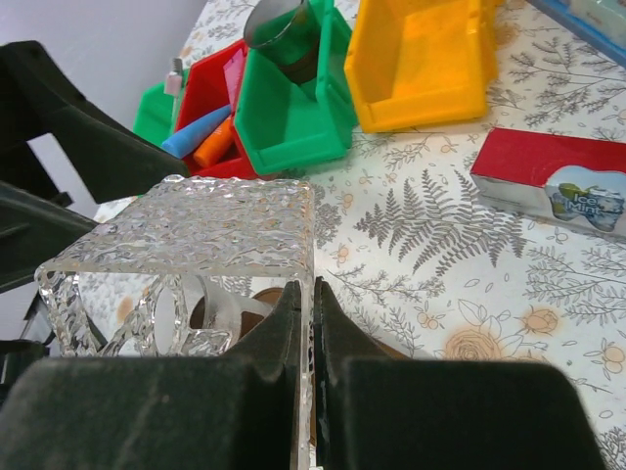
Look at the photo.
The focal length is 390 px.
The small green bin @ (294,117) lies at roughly 497 mm from the camera.
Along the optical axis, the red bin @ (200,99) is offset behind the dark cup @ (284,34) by 153 mm.
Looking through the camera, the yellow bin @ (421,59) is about 412 mm away.
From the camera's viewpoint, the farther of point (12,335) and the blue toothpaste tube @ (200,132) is point (12,335).
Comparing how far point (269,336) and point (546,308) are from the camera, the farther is point (546,308).
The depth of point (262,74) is 469 mm.
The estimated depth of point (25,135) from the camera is 218 mm.
